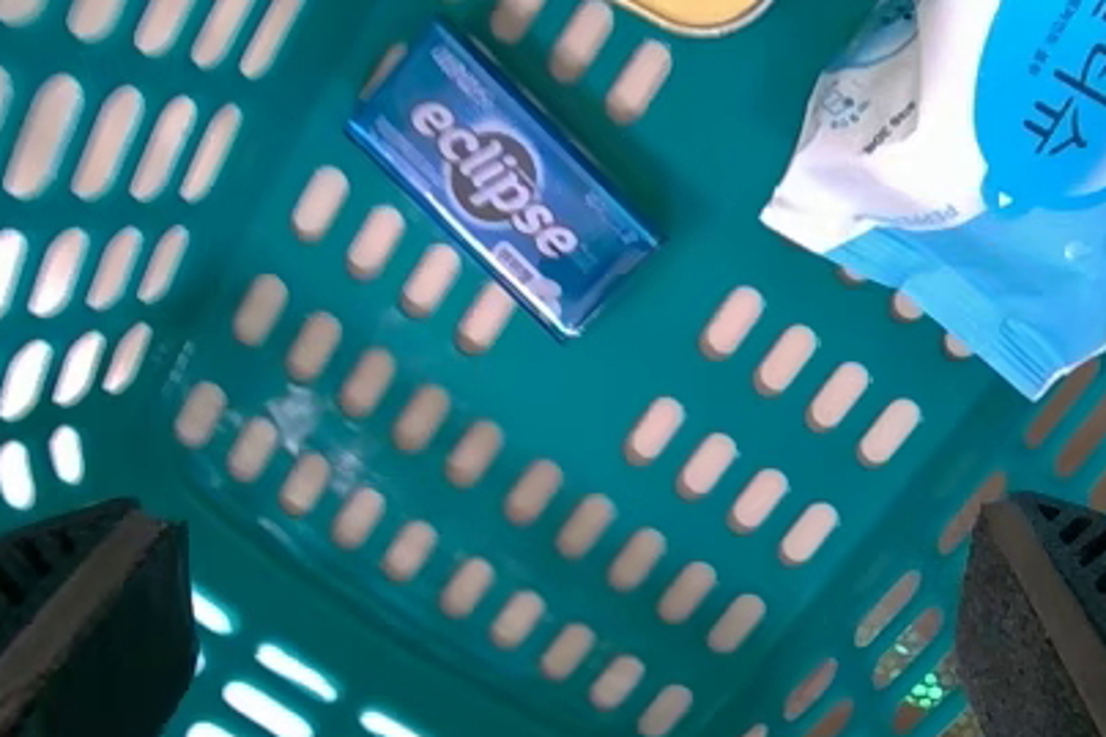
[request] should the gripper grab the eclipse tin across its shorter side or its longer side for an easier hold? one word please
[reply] shorter
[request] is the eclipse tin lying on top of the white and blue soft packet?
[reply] no, they're apart
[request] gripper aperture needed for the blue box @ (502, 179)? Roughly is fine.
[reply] 4 cm
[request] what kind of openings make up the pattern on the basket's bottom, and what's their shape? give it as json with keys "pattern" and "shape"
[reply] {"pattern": "rows of slots", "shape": "elongated with rounded ends"}
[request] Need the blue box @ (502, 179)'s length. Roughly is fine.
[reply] 7 cm
